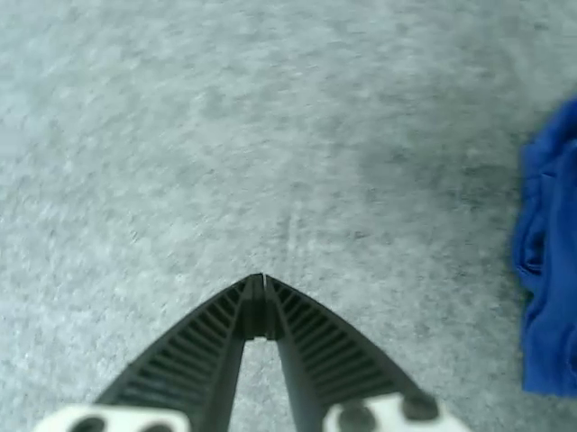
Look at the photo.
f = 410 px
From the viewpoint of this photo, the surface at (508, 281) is 22.8 centimeters away.
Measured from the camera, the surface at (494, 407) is 23.2 centimeters away.
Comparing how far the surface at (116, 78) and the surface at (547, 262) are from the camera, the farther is the surface at (116, 78).
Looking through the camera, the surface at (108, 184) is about 24.8 centimeters away.
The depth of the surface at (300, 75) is 23.4 centimeters.
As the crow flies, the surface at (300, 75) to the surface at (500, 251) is 15.0 centimeters.
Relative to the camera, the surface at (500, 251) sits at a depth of 22.8 centimeters.
